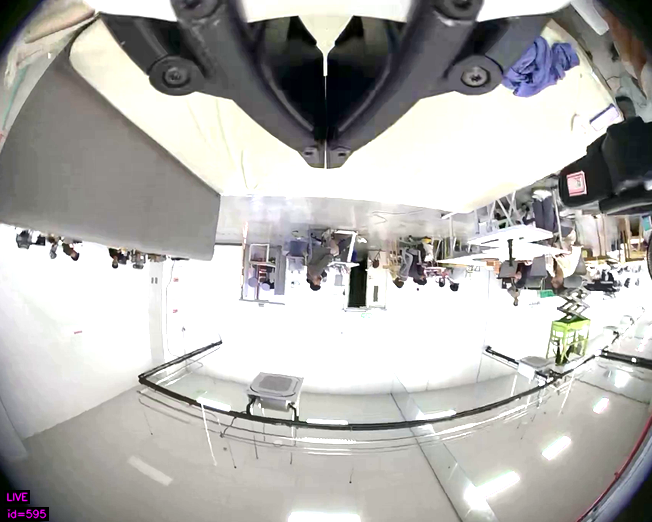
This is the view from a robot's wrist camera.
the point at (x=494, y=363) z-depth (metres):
6.9
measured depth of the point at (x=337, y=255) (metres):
4.8
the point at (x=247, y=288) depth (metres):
7.3
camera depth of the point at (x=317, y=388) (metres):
6.9
